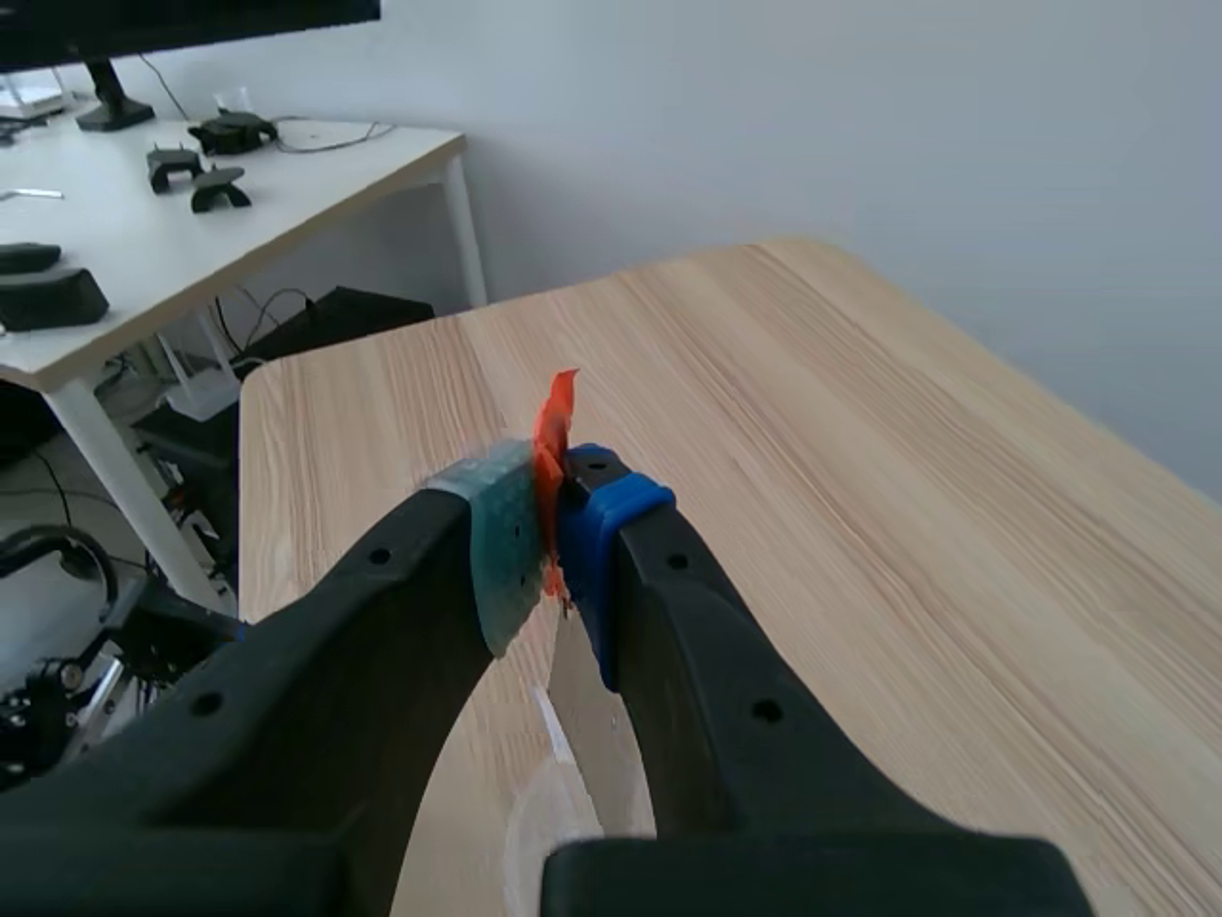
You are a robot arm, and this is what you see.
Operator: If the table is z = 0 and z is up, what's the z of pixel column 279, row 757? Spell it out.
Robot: Thirty-one centimetres
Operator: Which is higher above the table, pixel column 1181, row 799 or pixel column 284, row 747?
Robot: Pixel column 284, row 747
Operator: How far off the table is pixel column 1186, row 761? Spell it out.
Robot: Zero centimetres
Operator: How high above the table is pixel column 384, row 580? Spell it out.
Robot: Thirty centimetres
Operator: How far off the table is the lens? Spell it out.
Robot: Thirty-six centimetres
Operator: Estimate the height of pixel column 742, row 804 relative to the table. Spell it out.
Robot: Thirty-one centimetres
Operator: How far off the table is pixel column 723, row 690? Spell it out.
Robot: Thirty centimetres
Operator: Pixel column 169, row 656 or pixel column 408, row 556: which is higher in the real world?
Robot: Pixel column 408, row 556
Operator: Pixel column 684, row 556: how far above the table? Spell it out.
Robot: Twenty-nine centimetres
